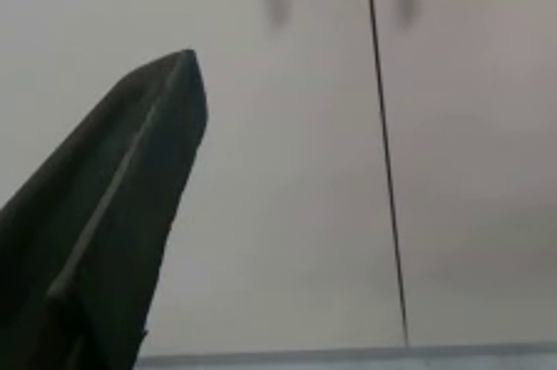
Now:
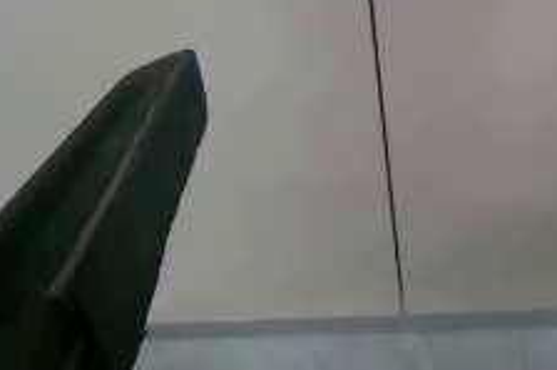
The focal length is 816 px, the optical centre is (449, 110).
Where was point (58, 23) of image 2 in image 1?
[89, 89]
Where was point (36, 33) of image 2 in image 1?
[68, 98]
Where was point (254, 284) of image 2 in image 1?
[267, 318]
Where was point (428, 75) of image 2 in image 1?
[432, 135]
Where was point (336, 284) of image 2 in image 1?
[344, 319]
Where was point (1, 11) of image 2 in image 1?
[36, 78]
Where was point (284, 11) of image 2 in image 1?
[298, 79]
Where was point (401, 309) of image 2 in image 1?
[405, 341]
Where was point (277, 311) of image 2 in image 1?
[287, 343]
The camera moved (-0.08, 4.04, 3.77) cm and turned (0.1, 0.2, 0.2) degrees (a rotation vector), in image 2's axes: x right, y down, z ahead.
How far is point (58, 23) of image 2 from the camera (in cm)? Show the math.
In image 1: (89, 89)
Lens distortion: small
With the camera's turn undone = (89, 89) rotated by (-0.1, -0.2, -0.2) degrees = (86, 92)
Parallax in y = 92 - 23 = 69 px
Pixels from centre = 92 - 110 = -18 px
Depth = (focal length · move down - pixels from centre · move ahead) / parallax = (816 · 4.04 - (-18) · 3.77) / 69 = (3296.64 - (-67.86)) / 69 = 3364.5 / 69 = 48.8 cm
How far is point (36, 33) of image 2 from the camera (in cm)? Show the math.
In image 1: (68, 98)
Lens distortion: small
With the camera's turn undone = (68, 98) rotated by (-0.1, -0.2, -0.2) degrees = (64, 101)
Parallax in y = 101 - 33 = 68 px
Pixels from centre = 101 - 110 = -9 px
Depth = (focal length · move down - pixels from centre · move ahead) / parallax = (816 · 4.04 - (-9) · 3.77) / 68 = (3296.64 - (-33.93)) / 68 = 3330.57 / 68 = 49.0 cm
